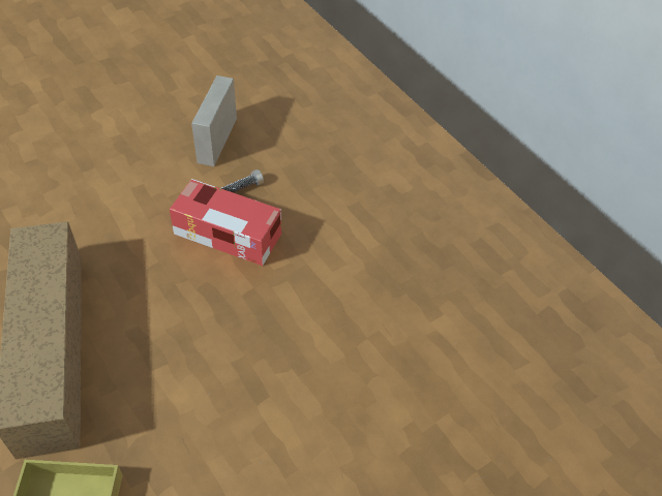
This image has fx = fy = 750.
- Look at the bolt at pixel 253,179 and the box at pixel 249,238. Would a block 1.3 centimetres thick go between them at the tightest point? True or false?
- False.
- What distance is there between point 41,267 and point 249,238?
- 21.3 centimetres.
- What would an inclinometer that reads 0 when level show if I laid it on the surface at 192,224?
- 90°.
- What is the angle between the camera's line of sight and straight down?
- 38°.
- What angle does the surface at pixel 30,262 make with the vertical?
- 90°.
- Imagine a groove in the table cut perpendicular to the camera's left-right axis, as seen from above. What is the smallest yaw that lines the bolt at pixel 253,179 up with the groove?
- 54°.
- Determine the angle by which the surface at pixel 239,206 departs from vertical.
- 90°.
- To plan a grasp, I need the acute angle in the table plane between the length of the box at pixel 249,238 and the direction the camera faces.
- 71°.
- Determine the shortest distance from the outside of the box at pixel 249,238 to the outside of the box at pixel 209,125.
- 6.5 centimetres.
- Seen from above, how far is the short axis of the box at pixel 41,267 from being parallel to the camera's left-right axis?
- 14°.
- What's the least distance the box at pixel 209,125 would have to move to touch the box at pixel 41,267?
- 19.0 centimetres.
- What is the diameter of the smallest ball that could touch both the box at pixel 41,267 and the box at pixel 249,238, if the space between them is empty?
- 10.5 centimetres.
